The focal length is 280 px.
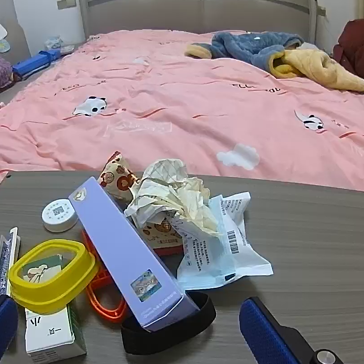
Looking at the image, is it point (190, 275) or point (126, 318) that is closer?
point (126, 318)

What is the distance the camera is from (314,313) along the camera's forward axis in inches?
7.72

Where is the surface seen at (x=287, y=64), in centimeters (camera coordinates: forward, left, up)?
(100.7, -44.5, 48.4)

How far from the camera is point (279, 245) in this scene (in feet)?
0.832

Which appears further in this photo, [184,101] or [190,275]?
[184,101]

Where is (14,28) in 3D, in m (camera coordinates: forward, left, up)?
(1.517, 1.121, 1.176)

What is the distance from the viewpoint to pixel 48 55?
1.571 metres

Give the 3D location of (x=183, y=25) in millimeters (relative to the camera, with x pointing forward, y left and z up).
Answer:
(1888, -66, 1200)

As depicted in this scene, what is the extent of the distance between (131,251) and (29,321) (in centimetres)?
9.1

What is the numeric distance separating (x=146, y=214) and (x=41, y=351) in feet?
0.420

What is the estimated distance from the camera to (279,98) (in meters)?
0.720

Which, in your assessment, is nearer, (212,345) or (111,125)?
(212,345)

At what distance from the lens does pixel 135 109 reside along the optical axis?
65.3 centimetres

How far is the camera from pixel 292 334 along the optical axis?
79 millimetres

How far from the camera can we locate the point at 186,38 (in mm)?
1582

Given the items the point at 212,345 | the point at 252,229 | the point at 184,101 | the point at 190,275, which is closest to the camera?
the point at 212,345

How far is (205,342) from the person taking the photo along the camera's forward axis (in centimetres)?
17.9

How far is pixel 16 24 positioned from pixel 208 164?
77.69 inches

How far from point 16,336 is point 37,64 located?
1.736 meters

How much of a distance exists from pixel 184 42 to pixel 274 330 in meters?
1.655

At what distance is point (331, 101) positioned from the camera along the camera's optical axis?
0.763 m

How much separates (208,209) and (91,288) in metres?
0.112

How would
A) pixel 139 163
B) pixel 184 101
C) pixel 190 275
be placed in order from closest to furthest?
pixel 190 275, pixel 139 163, pixel 184 101
